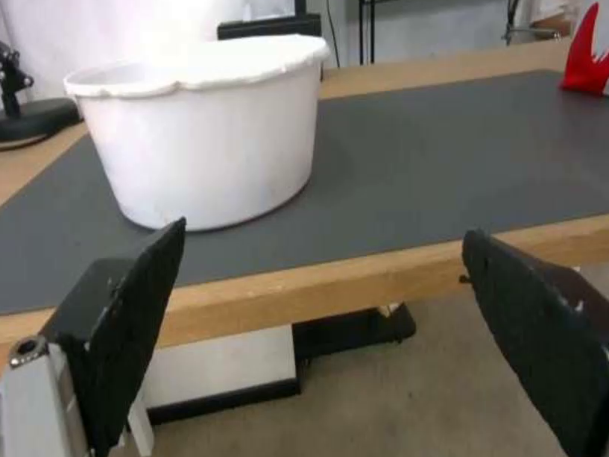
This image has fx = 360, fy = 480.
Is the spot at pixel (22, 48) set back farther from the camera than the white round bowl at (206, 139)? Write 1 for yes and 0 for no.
1

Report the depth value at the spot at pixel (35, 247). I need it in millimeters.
297 mm.

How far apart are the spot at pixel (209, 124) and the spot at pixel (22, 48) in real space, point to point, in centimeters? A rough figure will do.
74 cm.

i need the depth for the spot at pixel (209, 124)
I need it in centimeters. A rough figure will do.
26 cm.

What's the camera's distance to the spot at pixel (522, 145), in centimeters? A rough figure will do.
40 cm.

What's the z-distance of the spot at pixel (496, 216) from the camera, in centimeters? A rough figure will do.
29 cm.

